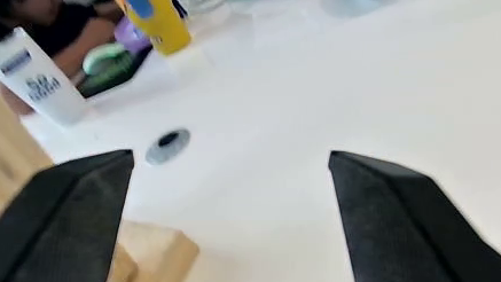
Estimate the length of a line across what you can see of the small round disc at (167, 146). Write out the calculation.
Actual span ≈ 5.4 cm
Edges: (151, 163), (185, 129)
Span in the image = √((185 - 151)² + (163 - 129)²) = 48 px
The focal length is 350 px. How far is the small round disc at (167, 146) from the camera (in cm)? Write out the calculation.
Depth = focal length × actual span / span in the image = 350 × 5.4 / 48 = 39.4 cm
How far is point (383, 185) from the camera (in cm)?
7.2
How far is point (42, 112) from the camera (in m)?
0.609
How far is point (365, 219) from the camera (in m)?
0.080
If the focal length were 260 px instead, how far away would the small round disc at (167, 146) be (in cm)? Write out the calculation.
Depth = focal length × actual span / span in the image = 260 × 5.4 / 48 = 29.2 cm
